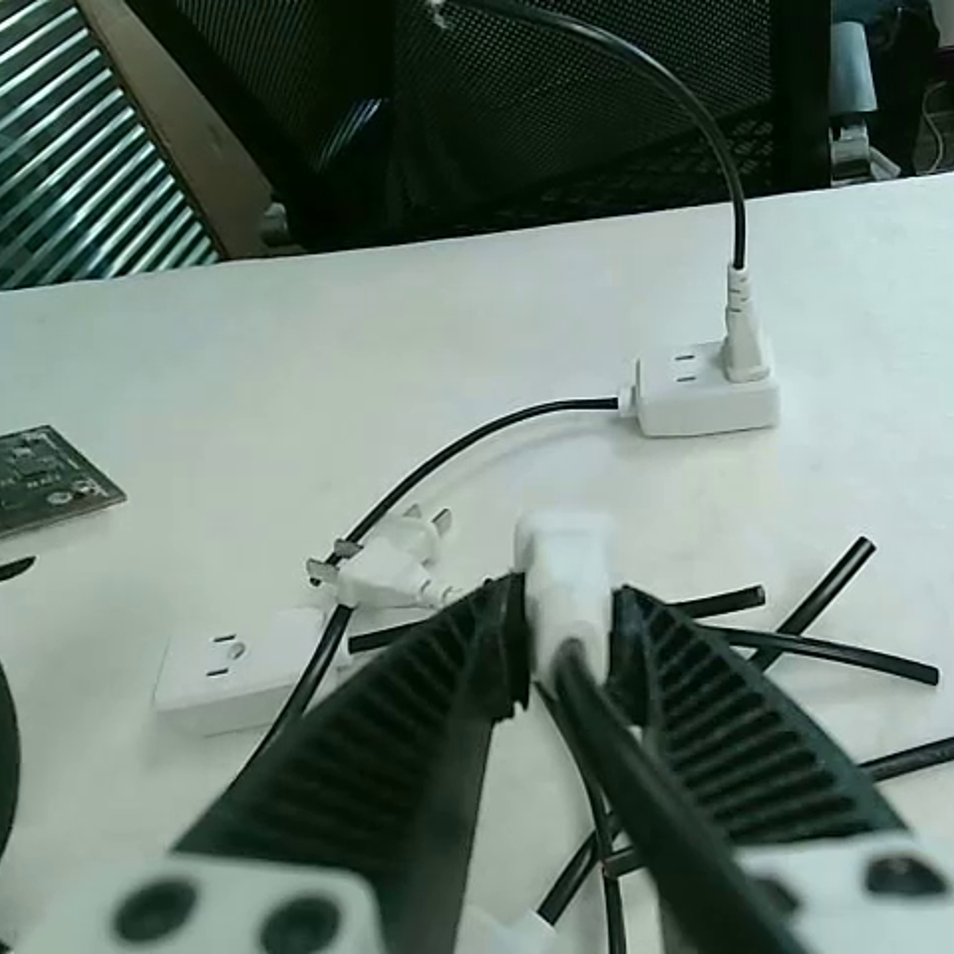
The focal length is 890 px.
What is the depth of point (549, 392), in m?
0.34
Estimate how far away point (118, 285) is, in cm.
46.5
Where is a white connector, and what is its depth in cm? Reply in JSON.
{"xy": [716, 386], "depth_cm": 29.3}
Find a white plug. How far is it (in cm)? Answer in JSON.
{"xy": [225, 680], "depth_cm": 25.2}
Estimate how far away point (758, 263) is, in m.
0.37
